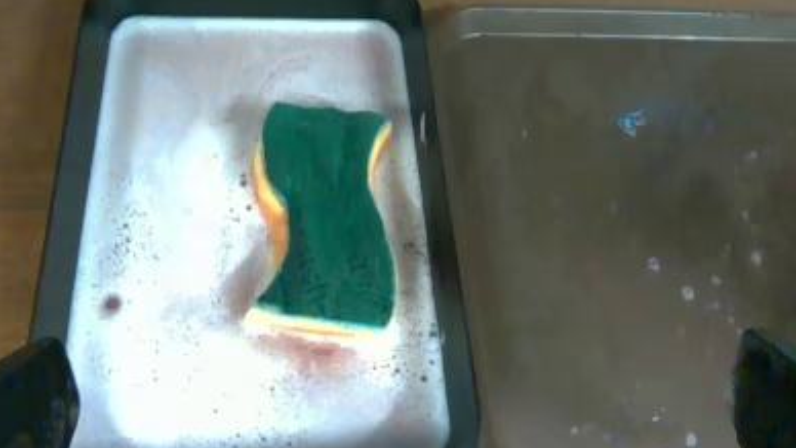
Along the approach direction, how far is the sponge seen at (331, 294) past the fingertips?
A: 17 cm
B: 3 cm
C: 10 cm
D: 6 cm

A

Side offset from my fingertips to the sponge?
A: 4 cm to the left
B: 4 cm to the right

A

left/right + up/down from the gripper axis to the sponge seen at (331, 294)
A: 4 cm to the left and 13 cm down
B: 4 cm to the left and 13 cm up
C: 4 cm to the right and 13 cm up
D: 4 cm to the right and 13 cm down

A

